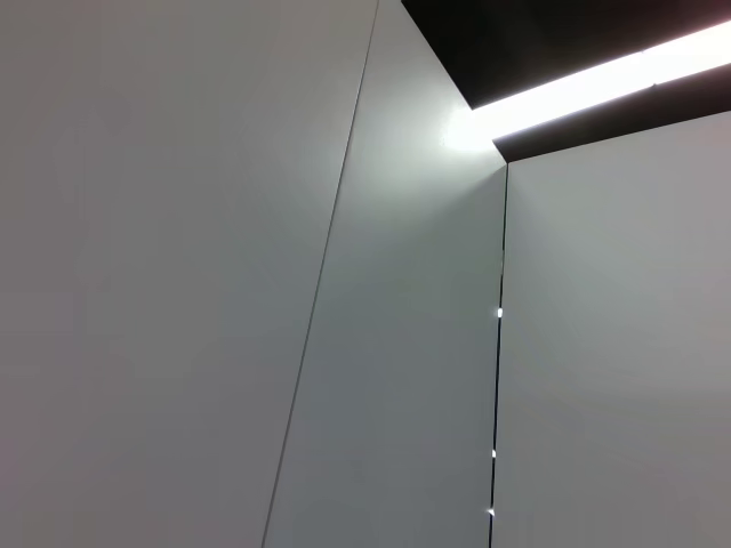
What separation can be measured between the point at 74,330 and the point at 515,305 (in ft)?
2.640

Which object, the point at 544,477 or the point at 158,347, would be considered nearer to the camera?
the point at 158,347

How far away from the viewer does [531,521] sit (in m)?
0.932

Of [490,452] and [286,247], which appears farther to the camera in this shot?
[490,452]

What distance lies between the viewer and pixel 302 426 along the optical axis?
2.123 ft

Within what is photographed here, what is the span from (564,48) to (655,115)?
1.725 feet

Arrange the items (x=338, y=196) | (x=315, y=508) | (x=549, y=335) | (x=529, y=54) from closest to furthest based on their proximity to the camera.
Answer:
(x=315, y=508) < (x=338, y=196) < (x=549, y=335) < (x=529, y=54)

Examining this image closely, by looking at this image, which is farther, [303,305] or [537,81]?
[537,81]

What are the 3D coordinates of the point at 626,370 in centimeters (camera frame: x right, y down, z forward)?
(36.8, 12.8, 96.1)

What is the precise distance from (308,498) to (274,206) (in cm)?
27.3

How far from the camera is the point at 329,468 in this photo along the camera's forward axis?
2.208 feet

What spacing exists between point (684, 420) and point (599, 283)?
0.803 feet

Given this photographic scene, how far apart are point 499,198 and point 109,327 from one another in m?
0.846

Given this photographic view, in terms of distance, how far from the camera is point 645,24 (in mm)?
2514

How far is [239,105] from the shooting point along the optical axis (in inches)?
24.86

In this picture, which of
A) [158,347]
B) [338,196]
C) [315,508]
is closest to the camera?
[158,347]

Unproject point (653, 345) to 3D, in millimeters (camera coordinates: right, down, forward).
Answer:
(403, 93, 956)

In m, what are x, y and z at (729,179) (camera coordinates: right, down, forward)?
(0.532, -0.140, 1.007)

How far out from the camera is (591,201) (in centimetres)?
112.6

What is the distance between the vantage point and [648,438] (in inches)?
35.35

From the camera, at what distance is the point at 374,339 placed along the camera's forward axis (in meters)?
0.780

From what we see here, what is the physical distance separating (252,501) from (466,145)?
2.304 feet

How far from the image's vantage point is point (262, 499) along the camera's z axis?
58.7cm
